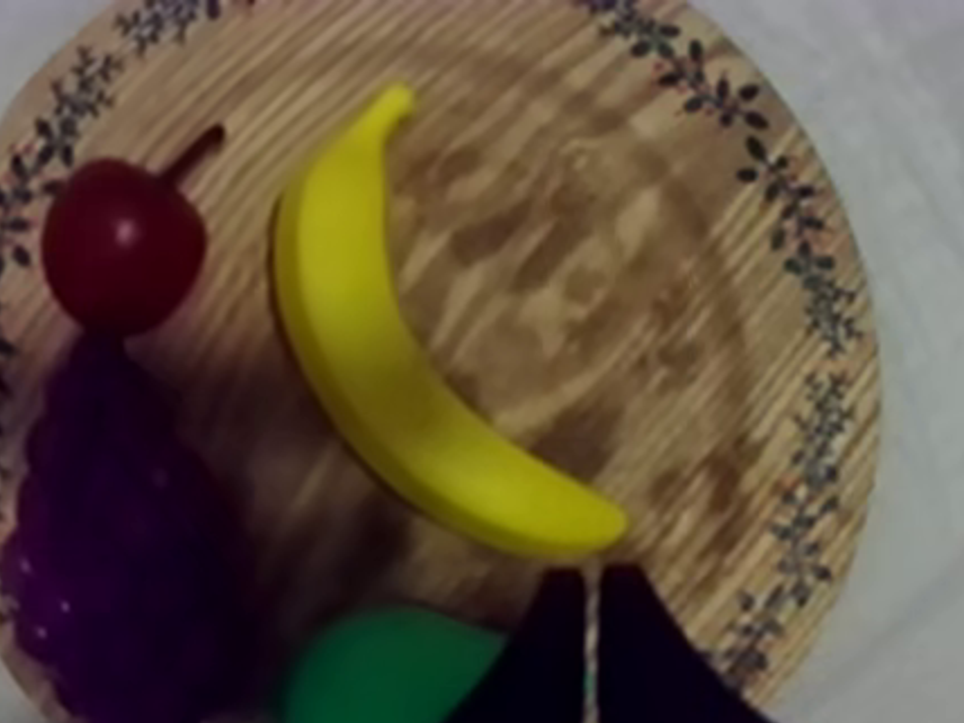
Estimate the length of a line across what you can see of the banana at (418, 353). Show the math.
Actual size ~ 13.6 cm
Edge pixels: (317, 150), (519, 553)
Size in the image = sqrt((519 - 317)**2 + (553 - 150)**2) = 451 px
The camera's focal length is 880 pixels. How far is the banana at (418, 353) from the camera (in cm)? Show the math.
Depth = focal length * actual size / size in the image = 880 * 13.6 / 451 = 26.5 cm
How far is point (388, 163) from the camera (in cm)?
26.9
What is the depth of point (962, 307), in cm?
32.6
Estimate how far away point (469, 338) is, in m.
0.279
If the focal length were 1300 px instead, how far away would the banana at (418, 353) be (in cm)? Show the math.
Depth = focal length * actual size / size in the image = 1300 * 13.6 / 451 = 39.2 cm
